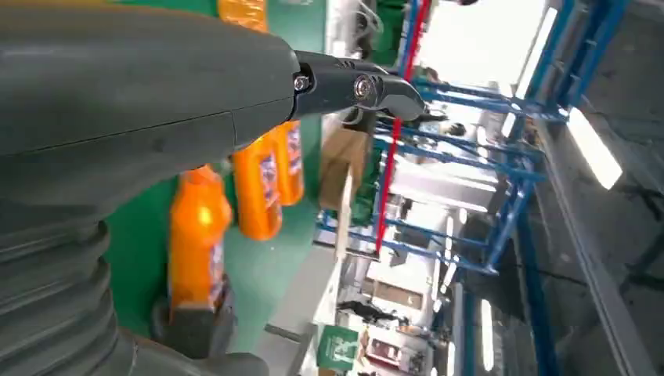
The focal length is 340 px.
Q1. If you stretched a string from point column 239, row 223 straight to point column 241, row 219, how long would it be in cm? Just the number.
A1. 2.0

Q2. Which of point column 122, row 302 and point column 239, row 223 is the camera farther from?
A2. point column 239, row 223

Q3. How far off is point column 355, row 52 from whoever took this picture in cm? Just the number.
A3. 114.8

